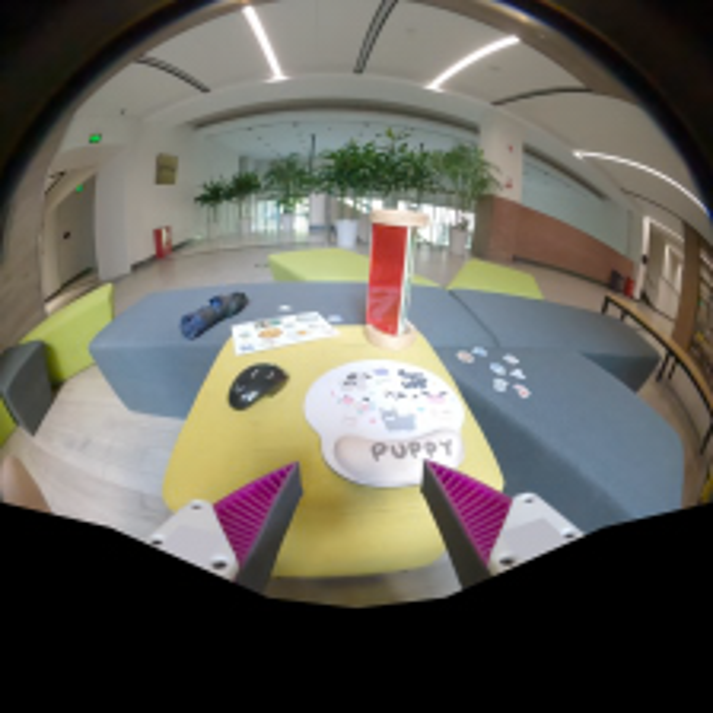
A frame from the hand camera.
Is the tall red can near (389, 268) in excess of 0.2 metres from the lens? Yes or no? -> Yes
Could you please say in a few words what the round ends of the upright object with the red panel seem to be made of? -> Light-coloured wood
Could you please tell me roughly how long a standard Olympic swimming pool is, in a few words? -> About 50 metres
Work out how far the yellow table near (240, 447) is from the camera's viewpoint. [meters] -> ~0.306 metres
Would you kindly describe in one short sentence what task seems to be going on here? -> A two-fingered gripper seems to be about to handle or arrange items on a yellow surface.
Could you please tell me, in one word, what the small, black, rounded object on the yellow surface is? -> Mouse
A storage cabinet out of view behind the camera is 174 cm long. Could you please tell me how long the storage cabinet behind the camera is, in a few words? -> 174 cm
